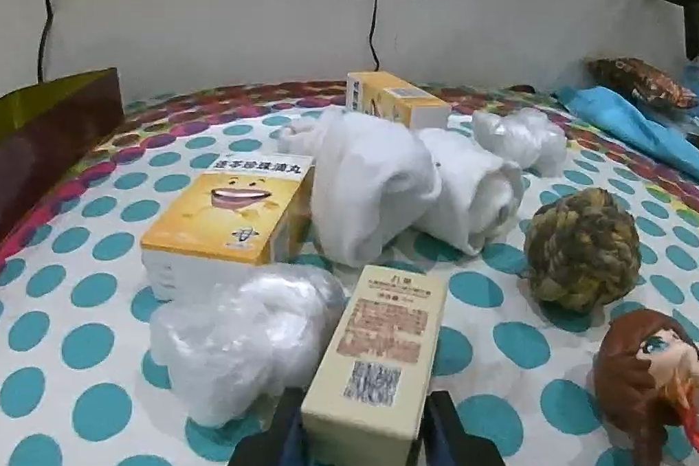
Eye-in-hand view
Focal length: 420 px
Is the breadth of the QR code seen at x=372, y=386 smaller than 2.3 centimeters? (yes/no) yes
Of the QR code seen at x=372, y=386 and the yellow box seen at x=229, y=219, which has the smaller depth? QR code
